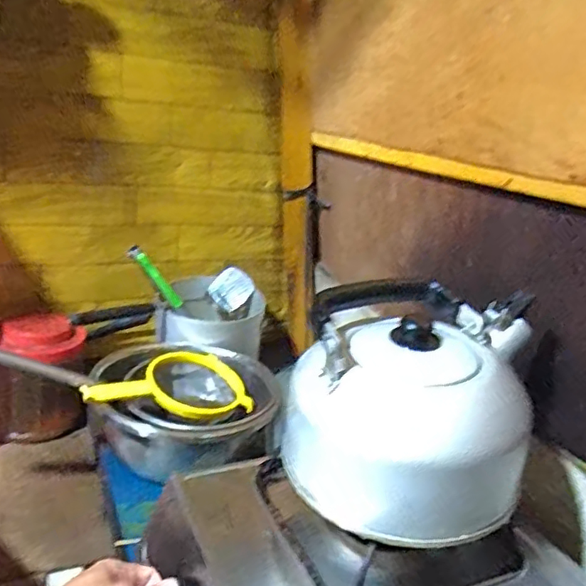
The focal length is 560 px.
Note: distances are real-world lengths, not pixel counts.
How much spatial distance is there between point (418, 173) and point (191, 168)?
41.2 cm

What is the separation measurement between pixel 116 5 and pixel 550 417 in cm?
81.9

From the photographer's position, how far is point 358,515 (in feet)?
1.520

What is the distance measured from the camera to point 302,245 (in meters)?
1.074

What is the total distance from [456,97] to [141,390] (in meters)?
0.528

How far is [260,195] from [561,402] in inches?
25.08

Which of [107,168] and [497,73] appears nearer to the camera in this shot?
[497,73]

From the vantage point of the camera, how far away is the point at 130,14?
85.6 centimetres

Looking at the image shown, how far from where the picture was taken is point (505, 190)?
61.7 cm

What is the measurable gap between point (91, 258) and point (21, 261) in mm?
107

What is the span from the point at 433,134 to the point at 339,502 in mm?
451

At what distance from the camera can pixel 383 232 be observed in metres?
0.871

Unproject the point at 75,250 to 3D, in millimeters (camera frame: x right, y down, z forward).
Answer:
(-362, -70, 932)

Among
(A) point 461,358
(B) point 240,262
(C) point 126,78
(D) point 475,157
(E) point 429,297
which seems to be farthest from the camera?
(B) point 240,262

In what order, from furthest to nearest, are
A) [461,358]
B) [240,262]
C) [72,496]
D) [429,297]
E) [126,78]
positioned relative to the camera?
[240,262], [126,78], [72,496], [429,297], [461,358]

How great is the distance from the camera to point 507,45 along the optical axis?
0.578m

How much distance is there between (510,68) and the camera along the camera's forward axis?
57.9 centimetres

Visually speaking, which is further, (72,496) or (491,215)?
(72,496)

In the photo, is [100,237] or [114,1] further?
[100,237]

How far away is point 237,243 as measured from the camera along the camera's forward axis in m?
1.056

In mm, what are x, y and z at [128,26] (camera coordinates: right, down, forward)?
(-254, -411, 864)

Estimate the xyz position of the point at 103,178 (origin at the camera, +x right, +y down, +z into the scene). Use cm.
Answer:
(-31.0, -18.7, 91.7)

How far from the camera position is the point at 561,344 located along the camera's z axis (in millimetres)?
582
